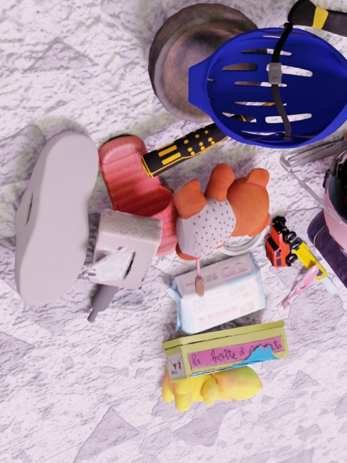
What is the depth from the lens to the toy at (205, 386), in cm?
135.5
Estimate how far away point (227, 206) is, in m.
1.00
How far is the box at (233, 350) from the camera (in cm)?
127.2
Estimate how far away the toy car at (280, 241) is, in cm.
118.8
